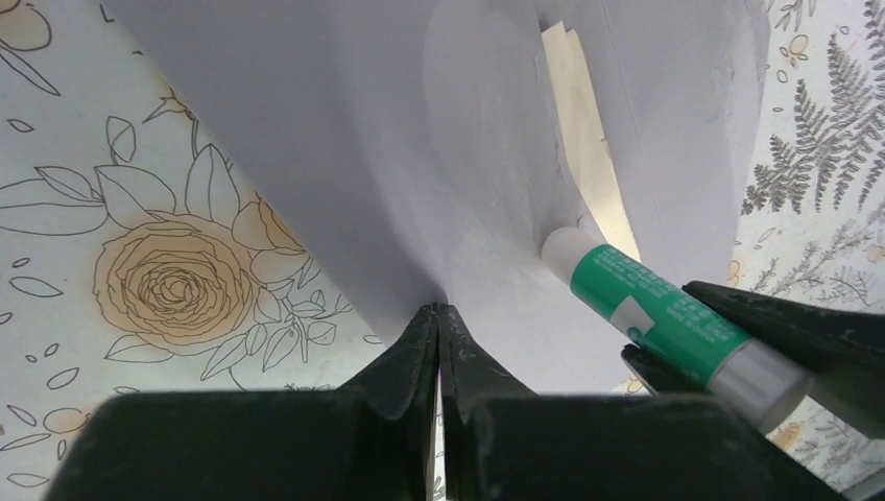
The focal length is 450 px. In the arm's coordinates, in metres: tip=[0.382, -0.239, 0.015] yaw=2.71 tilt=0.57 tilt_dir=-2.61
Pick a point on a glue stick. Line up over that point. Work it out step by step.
Glue stick: pixel (668, 323)
Going straight down, the gripper lands at: (435, 308)
Gap right in the image ≈ 0.043 m
Gap up in the image ≈ 0.017 m, after correcting for the viewing angle (in raw pixels, the point is below the landing spot)
Image right, in the arm's axes = (cos(yaw), sin(yaw)) = (cos(2.71), sin(2.71)) = (-0.908, 0.418)
Image up, in the arm's axes = (-sin(yaw), cos(yaw)) = (-0.418, -0.908)
Move = gap right × image right + gap up × image up = 0.043 × (-0.908, 0.418) + 0.017 × (-0.418, -0.908) = (-0.046, 0.003) m
Goal = tip + move = (0.382, -0.239) + (-0.046, 0.003) = (0.336, -0.236) m
Length of the move = √((-0.046)² + 0.003²) = 0.046 m
Lined up to begin with (within 0.02 m)? 0.046 ≥ 0.02, so no
